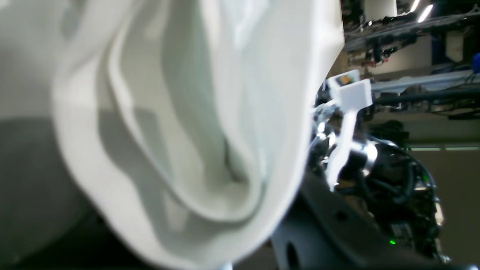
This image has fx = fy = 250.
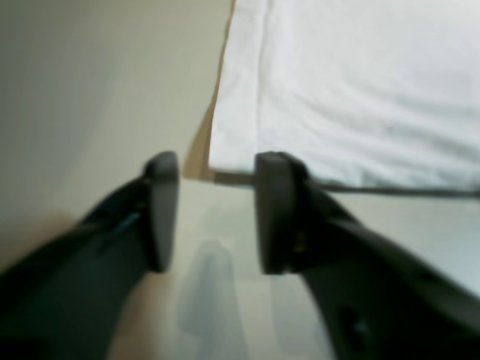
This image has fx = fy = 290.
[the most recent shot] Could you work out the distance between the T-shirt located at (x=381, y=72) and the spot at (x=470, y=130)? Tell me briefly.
Looks like 2.9 inches.
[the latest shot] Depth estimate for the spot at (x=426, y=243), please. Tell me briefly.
6.5 inches or so.
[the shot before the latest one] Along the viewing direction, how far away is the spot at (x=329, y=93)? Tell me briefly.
11.3 inches, roughly.
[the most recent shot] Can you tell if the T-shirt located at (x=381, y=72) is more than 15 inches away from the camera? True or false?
False.
